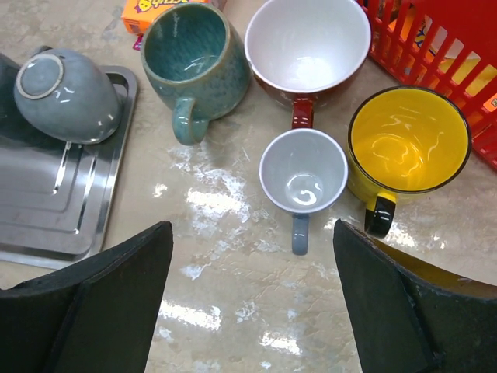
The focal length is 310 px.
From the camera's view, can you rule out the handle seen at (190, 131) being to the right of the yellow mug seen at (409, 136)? yes
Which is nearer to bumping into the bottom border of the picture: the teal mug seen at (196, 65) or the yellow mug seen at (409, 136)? the yellow mug
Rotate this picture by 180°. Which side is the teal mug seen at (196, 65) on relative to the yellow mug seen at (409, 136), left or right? right
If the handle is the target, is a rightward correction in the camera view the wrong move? yes
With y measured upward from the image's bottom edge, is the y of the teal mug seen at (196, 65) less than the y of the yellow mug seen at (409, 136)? no
